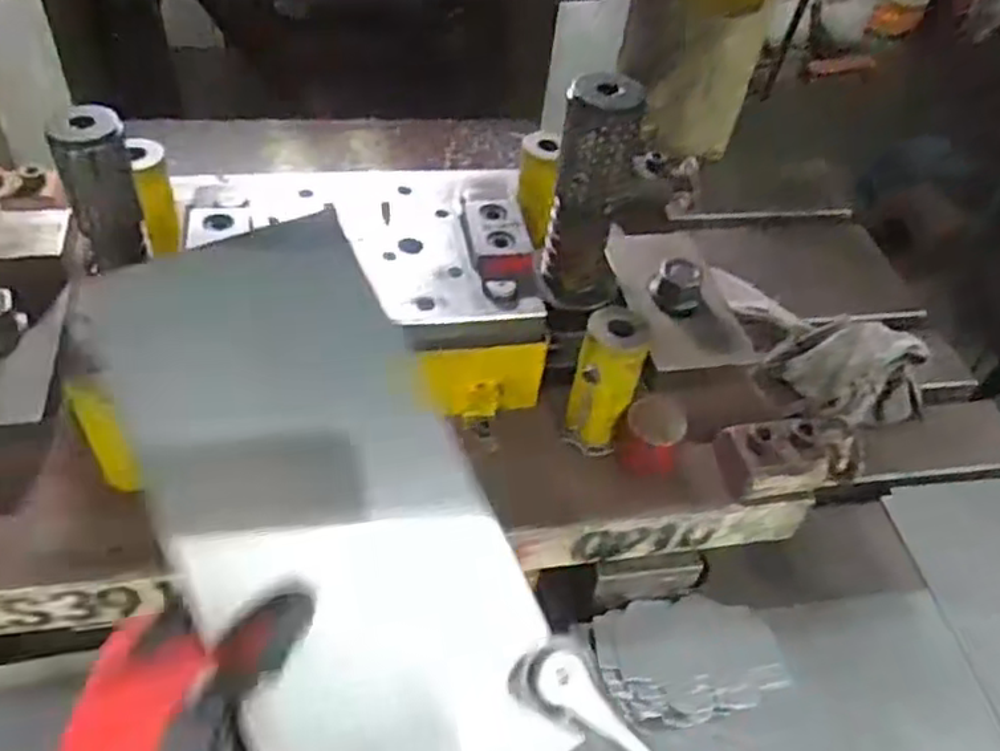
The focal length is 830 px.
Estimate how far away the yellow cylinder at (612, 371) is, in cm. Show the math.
Edges: (626, 307), (584, 453)
True size ≈ 9.9 cm
Apparent size = √((626 - 584)² + (453 - 307)²) = 152 px
Depth = focal length · true size / apparent size = 830 · 9.9 / 152 = 54.1 cm
